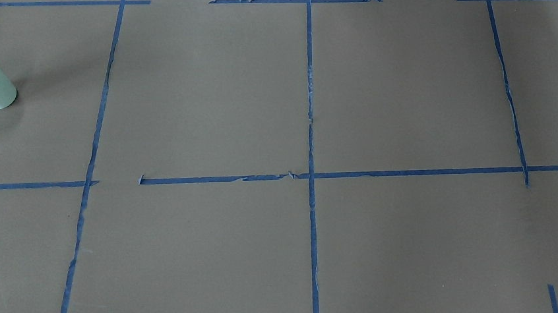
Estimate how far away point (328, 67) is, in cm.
92.8
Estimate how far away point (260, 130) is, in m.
0.866
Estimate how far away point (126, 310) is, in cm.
73.0
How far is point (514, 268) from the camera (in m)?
0.780
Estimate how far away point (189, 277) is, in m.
0.755
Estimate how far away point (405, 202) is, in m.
0.819
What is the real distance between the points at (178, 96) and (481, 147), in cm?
59.3
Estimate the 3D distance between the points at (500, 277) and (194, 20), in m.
0.776
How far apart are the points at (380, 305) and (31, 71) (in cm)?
79.7
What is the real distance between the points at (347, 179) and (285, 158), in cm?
12.2
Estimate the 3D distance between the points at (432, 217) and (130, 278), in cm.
52.1
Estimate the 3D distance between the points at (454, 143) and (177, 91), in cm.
54.7
